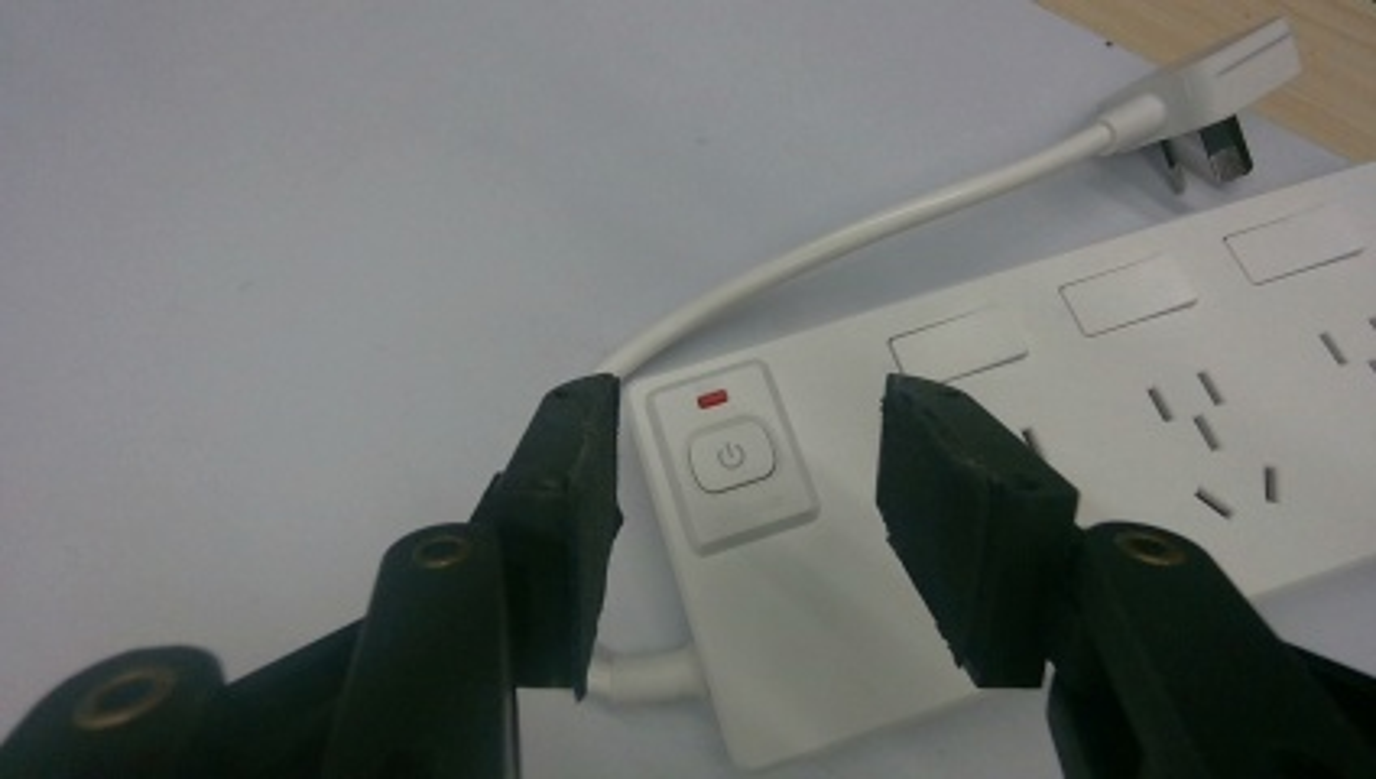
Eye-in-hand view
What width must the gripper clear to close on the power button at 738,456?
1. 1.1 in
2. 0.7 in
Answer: 2.
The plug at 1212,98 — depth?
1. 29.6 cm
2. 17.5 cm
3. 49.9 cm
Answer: 2.
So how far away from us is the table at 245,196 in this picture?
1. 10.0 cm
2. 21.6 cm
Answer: 2.
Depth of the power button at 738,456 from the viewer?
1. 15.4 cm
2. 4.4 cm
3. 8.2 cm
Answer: 1.
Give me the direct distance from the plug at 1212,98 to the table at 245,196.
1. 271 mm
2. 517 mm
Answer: 1.
